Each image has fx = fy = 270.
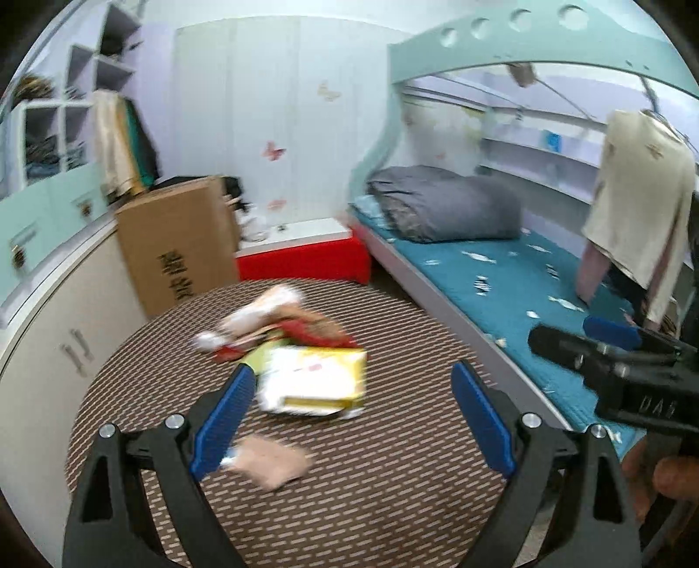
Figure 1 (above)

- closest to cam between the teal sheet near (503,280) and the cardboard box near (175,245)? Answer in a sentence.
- The cardboard box is nearer the lens.
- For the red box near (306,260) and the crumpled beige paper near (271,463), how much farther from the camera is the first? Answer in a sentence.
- It's 1326 millimetres farther away.
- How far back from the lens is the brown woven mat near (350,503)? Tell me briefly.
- Roughly 181 millimetres.
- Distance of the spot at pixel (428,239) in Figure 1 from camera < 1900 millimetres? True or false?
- True.
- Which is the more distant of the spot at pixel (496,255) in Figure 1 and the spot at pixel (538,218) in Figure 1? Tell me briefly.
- the spot at pixel (538,218) in Figure 1
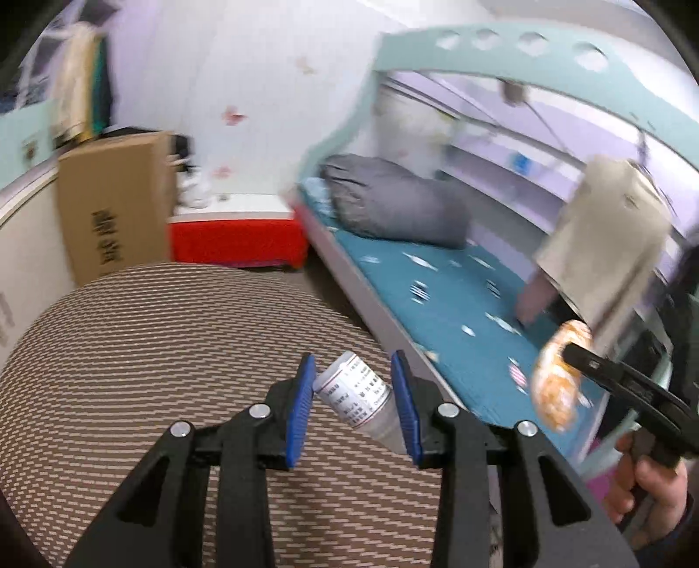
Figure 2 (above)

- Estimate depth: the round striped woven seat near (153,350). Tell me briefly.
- Looks like 237 millimetres.
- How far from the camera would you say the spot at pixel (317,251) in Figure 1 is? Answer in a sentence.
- It's about 1512 millimetres away.
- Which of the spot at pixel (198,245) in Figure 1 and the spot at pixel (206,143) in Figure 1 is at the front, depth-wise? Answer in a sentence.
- The nearer one is the spot at pixel (198,245) in Figure 1.
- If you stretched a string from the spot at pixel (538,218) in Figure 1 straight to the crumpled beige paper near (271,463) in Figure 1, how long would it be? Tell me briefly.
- Roughly 2115 millimetres in a straight line.
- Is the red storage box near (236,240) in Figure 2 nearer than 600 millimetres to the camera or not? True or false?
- False.
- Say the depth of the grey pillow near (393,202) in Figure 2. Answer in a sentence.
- I'd estimate 1302 millimetres.
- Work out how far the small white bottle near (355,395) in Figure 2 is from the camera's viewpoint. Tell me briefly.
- Close to 106 millimetres.
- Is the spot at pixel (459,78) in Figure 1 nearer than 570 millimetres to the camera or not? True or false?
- False.
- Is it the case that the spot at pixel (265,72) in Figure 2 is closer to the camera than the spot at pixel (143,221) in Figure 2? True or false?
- False.
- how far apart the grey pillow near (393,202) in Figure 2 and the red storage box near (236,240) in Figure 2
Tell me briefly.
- Looks like 853 millimetres.
